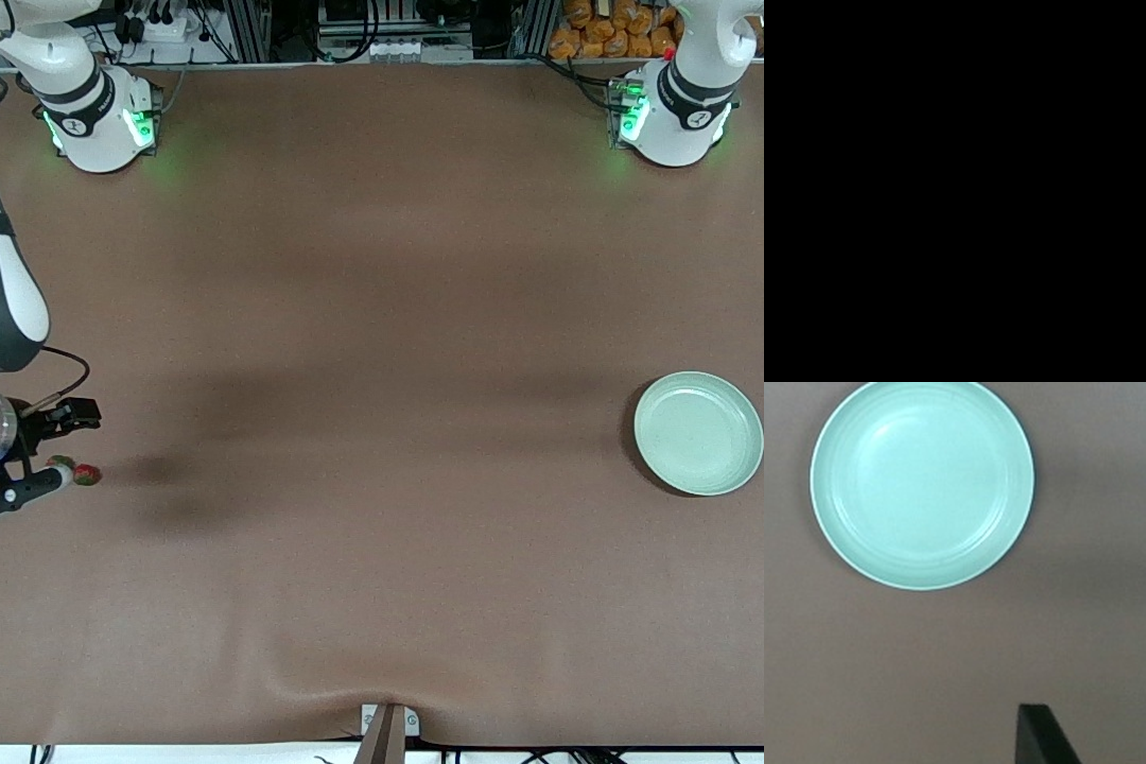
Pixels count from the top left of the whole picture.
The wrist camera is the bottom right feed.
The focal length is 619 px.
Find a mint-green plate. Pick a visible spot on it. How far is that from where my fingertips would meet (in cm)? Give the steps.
Where the fingertips would meet: at (836, 738), depth ≈ 16.4 cm
Mint-green plate: at (922, 480), depth ≈ 56.9 cm
Forward = object depth - fingertip depth = 56.9 - 16.4 = 40.5 cm
Right of the fingertips ≈ 5.3 cm
Down from the fingertips ≈ -8.5 cm
Straight-line distance = √(forward² + right² + down²) = √(40.5² + 5.3² + (-8.5)²) = 41.7 cm
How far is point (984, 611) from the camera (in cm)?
59.2
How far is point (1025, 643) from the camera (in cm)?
59.5
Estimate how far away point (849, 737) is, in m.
0.620
